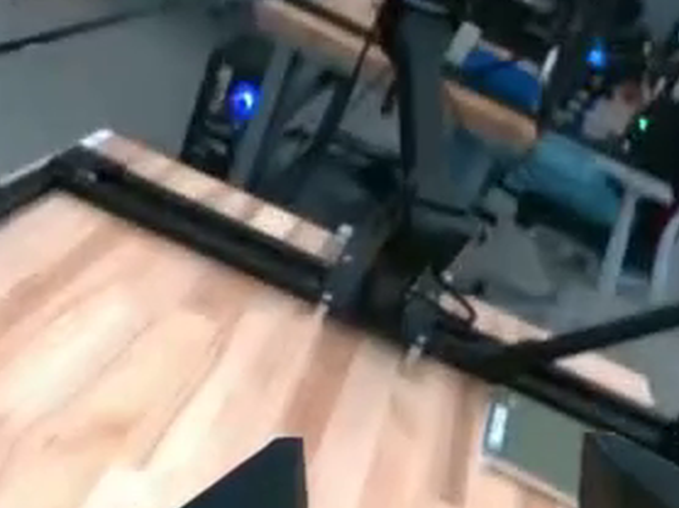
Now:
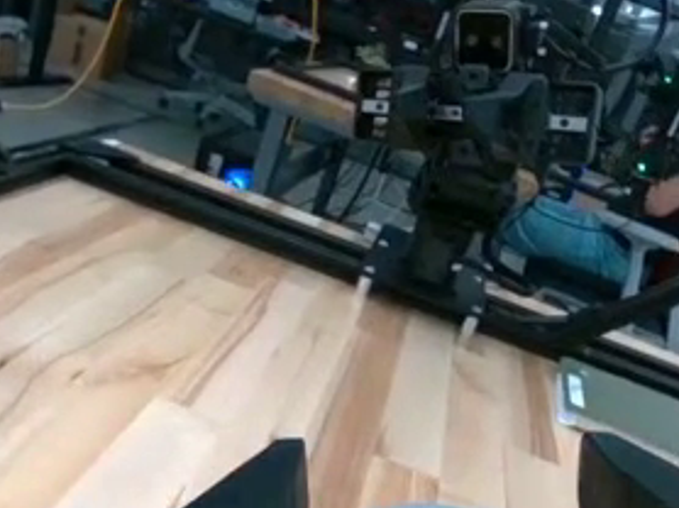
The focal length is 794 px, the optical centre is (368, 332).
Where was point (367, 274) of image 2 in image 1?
[325, 301]
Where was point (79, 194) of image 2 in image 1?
[67, 214]
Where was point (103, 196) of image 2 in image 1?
[89, 215]
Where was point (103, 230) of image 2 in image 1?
[86, 260]
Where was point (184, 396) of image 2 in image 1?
[140, 458]
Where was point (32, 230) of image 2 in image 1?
[21, 268]
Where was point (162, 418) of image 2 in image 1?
[119, 485]
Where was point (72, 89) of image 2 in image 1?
out of view
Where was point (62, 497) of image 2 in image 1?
out of view
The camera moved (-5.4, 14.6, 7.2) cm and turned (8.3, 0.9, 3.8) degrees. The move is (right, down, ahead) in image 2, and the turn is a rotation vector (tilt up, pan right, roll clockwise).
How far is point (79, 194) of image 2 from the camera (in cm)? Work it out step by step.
In image 1: (67, 214)
Lens distortion: small
Without the rotation = (67, 214) rotated by (-8.3, -0.9, -3.8) degrees = (52, 350)
Disparity in y = 350 - 194 = 156 px
Pixels from centre = 350 - 332 = 18 px
Depth = (focal length * move down - pixels from centre * move ahead) / disparity = (794 * 14.6 - 18 * 7.2) / 156 = (11592.4 - 129.6) / 156 = 11462.8 / 156 = 73.5 cm
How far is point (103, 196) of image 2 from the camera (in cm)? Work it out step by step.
In image 1: (89, 215)
Lens distortion: small
Without the rotation = (89, 215) rotated by (-8.3, -0.9, -3.8) degrees = (74, 349)
Disparity in y = 349 - 196 = 153 px
Pixels from centre = 349 - 332 = 17 px
Depth = (focal length * move down - pixels from centre * move ahead) / disparity = (794 * 14.6 - 17 * 7.2) / 153 = (11592.4 - 122.4) / 153 = 11470 / 153 = 75.0 cm
